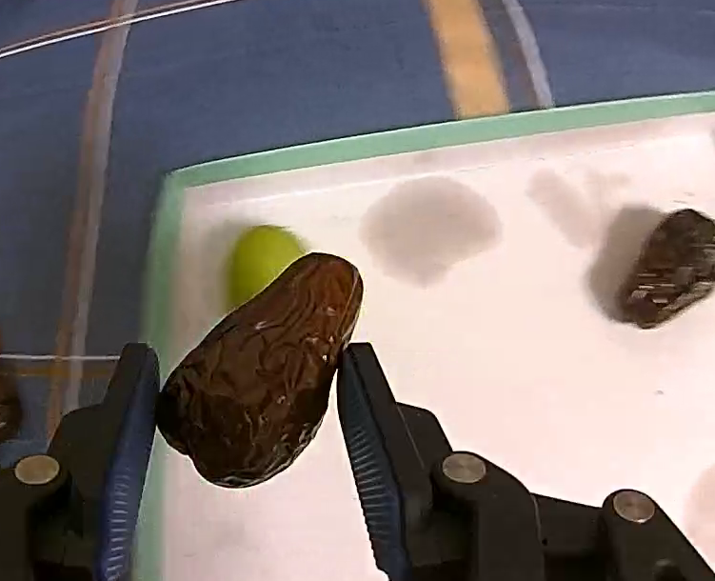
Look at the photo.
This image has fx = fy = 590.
big wrinkled brown date (x, y) = (260,380)
green fruit pixel = (260,261)
distance the surface at (155,302) to the surface at (109,207) = 8.2 cm
